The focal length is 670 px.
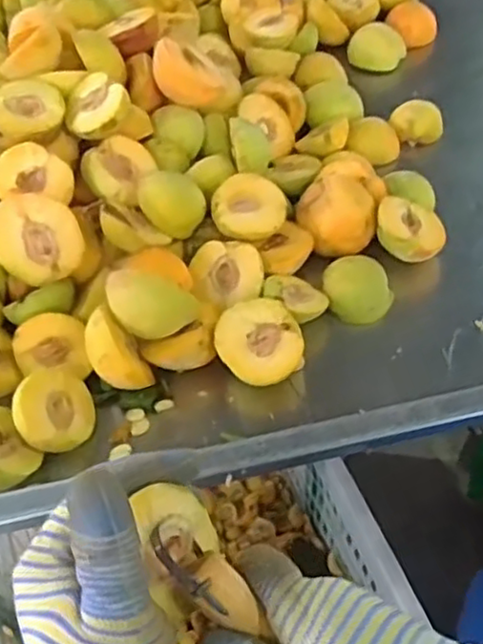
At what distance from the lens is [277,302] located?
1.713ft

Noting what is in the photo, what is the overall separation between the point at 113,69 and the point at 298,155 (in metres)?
0.188

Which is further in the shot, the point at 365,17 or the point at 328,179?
the point at 365,17

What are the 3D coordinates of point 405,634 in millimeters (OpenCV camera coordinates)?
(72, 137, 278)

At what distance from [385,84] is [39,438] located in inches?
21.70

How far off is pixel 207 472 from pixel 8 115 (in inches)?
13.93

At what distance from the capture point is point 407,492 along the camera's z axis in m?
0.903

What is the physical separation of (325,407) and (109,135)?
0.961ft

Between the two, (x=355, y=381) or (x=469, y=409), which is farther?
(x=355, y=381)

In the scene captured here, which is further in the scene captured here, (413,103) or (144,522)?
(413,103)

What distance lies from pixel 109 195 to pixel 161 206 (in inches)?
1.90

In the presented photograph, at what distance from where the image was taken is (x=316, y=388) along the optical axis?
0.562 meters

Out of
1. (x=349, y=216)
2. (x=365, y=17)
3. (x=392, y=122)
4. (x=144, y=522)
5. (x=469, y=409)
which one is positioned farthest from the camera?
(x=365, y=17)

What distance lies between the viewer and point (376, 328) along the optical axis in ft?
1.822

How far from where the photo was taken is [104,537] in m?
0.245

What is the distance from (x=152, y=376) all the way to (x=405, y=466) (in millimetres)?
506

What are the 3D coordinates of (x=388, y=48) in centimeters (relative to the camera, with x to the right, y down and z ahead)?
(16.3, -29.9, 75.6)

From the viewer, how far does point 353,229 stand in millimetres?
581

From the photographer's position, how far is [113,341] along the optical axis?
49.4 cm

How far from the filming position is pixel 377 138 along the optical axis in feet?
2.245

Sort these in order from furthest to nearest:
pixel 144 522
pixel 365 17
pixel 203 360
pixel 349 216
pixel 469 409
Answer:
pixel 365 17, pixel 349 216, pixel 203 360, pixel 469 409, pixel 144 522

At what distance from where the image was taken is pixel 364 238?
588 millimetres

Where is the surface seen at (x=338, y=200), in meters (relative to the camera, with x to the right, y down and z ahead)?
(0.083, -0.103, 0.576)
